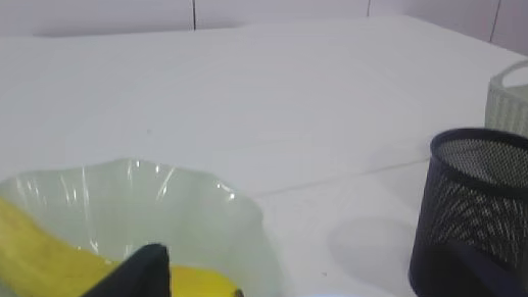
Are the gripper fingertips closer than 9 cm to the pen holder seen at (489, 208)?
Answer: no
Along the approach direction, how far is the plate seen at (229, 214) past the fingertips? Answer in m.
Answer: approximately 0.206 m
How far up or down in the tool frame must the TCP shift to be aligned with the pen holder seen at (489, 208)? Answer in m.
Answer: 0.065 m down
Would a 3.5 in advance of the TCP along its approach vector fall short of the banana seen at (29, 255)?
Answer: yes
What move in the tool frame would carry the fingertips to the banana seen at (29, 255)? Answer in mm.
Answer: 160 mm left, then 95 mm down, then 155 mm forward
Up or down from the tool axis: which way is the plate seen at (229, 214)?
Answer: down
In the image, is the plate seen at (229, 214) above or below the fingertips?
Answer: above
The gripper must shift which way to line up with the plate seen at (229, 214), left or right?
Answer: left
